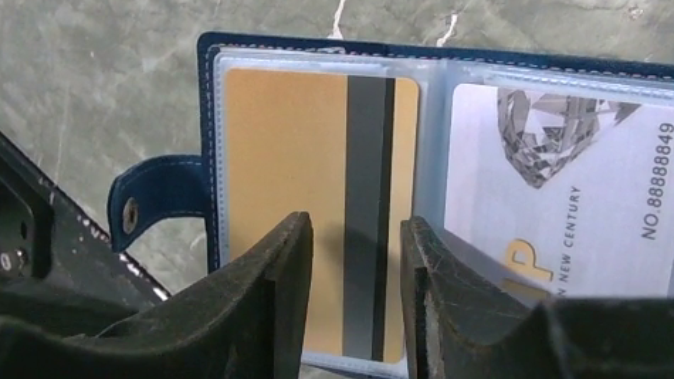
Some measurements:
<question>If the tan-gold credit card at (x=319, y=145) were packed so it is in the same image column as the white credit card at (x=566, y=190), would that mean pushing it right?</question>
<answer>yes</answer>
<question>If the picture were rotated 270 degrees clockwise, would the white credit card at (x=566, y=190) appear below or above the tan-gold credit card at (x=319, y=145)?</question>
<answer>above</answer>
